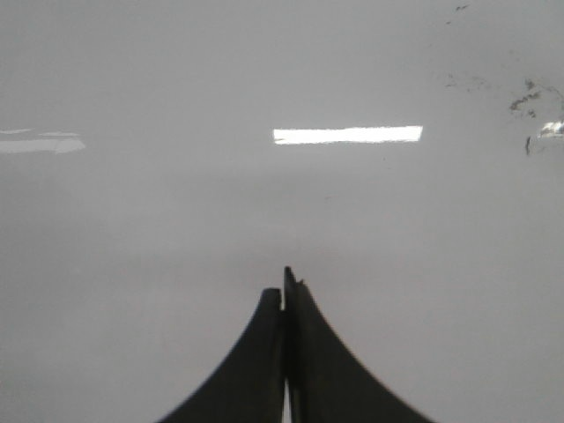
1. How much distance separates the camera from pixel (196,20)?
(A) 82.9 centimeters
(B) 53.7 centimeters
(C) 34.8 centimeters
C
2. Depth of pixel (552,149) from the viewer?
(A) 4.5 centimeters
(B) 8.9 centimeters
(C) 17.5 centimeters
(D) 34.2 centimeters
D
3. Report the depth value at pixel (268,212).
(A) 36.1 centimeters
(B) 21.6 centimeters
A
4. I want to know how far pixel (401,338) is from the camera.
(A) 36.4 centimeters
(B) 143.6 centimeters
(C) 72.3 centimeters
A
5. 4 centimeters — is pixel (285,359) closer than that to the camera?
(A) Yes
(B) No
B
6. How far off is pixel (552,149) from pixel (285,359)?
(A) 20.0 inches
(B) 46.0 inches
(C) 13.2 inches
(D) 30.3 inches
C
